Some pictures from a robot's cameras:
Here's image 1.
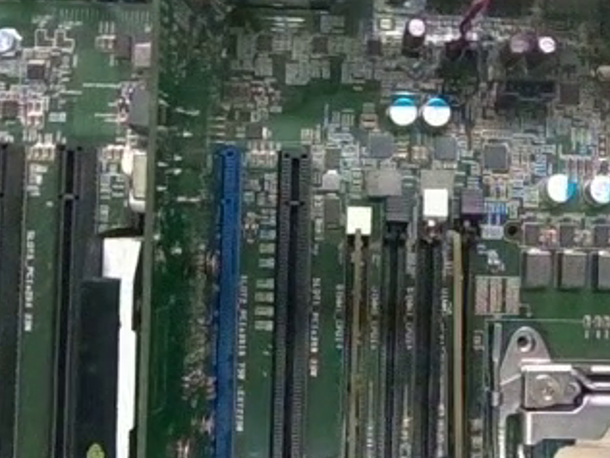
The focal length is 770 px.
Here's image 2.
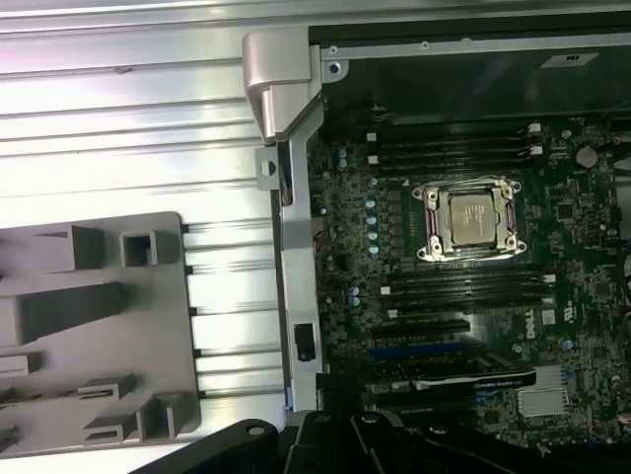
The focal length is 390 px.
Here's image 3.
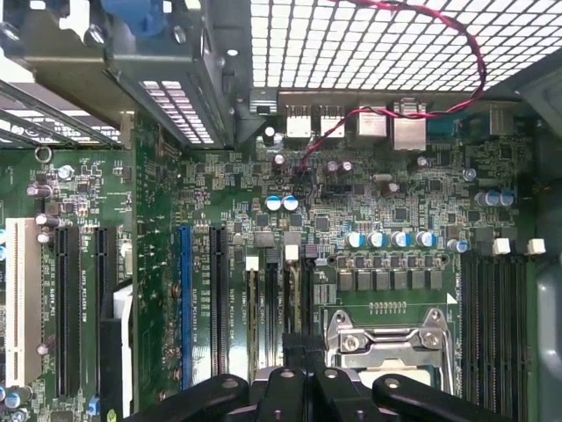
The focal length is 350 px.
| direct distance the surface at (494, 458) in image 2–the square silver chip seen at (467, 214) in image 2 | 11 inches |
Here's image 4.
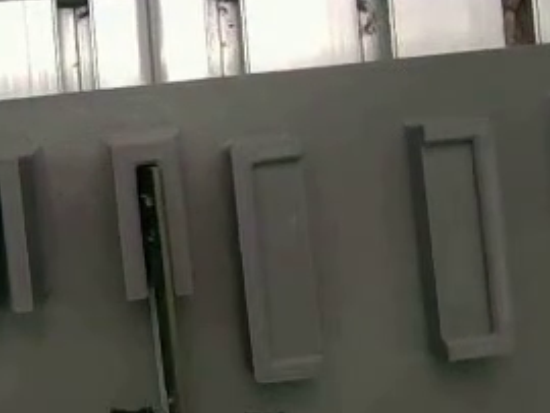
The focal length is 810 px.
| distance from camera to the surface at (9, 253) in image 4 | 7 inches |
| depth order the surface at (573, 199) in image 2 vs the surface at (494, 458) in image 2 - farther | The surface at (573, 199) in image 2 |
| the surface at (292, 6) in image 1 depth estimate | 9 inches |
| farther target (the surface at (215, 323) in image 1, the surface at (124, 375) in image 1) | The surface at (215, 323) in image 1 |
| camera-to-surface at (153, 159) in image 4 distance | 7 inches |
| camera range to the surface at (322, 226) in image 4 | 8 inches |
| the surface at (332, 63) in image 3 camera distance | 5 inches |
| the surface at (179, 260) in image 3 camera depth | 7 inches |
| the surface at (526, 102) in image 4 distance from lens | 9 inches |
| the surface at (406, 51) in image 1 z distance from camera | 9 inches |
